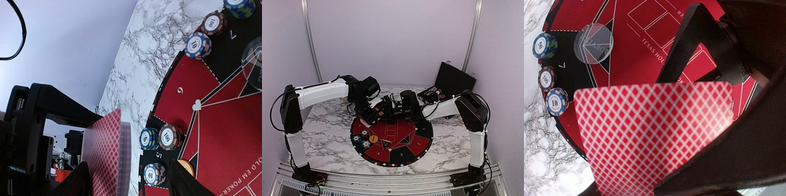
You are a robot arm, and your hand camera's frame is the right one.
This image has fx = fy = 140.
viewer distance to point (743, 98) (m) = 0.197
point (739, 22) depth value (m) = 0.050
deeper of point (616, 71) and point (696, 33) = point (616, 71)
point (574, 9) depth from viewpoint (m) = 0.161
